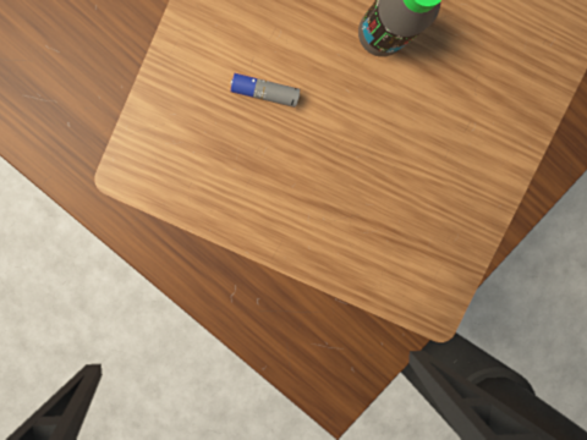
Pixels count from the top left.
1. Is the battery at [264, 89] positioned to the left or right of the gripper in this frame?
Right.
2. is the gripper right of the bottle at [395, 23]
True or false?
False.
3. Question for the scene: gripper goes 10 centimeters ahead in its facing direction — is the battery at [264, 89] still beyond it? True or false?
True.
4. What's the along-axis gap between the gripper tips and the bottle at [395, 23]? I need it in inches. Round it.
10 inches.
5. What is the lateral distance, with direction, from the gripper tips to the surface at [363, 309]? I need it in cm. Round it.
13 centimeters to the right.
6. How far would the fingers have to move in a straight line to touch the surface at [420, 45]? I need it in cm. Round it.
40 centimeters.
